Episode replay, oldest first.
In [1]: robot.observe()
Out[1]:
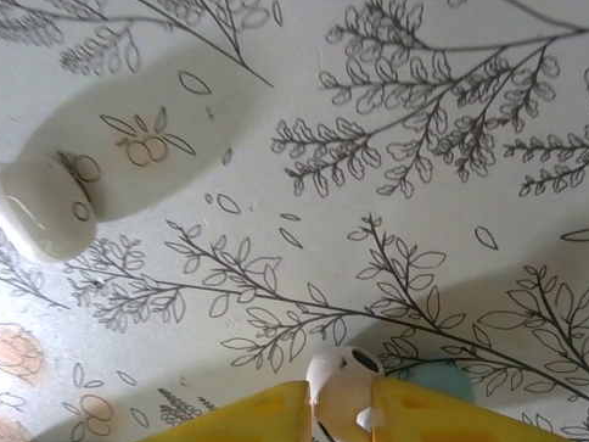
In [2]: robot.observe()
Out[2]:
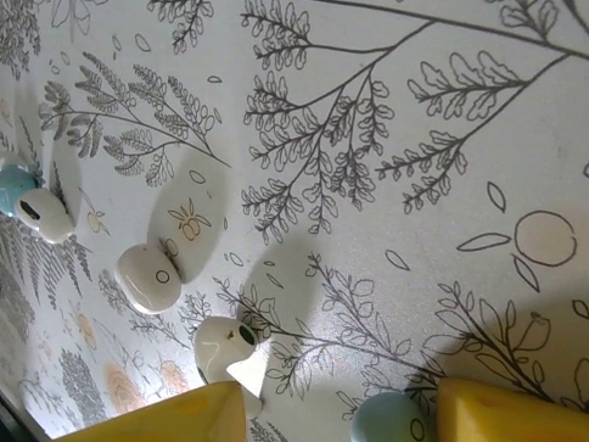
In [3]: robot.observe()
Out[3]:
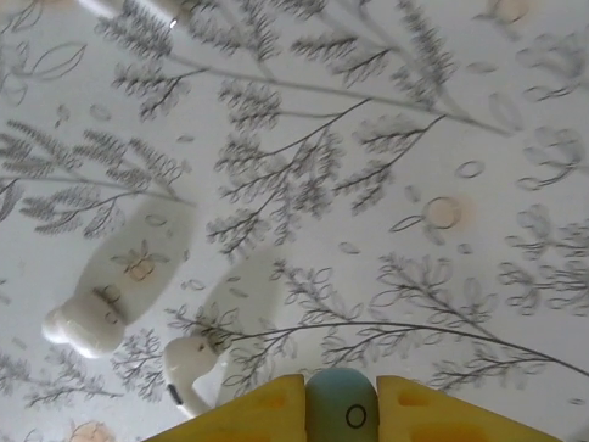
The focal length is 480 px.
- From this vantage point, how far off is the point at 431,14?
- The point at 431,14 sits about 12.0 centimeters away.
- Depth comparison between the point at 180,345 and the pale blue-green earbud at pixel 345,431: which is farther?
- The point at 180,345, I'd say.
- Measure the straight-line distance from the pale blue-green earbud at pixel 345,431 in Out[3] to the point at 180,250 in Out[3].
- Roughly 8.6 centimeters in a straight line.
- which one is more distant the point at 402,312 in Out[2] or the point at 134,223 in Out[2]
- The more distant is the point at 134,223 in Out[2].
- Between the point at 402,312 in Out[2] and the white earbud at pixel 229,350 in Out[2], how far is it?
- Somewhere around 5.2 centimeters.
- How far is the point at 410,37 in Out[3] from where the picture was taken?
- That's 12.2 centimeters.
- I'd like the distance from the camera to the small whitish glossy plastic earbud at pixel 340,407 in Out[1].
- It's roughly 9.0 centimeters from the lens.
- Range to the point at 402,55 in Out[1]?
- 7.9 centimeters or so.
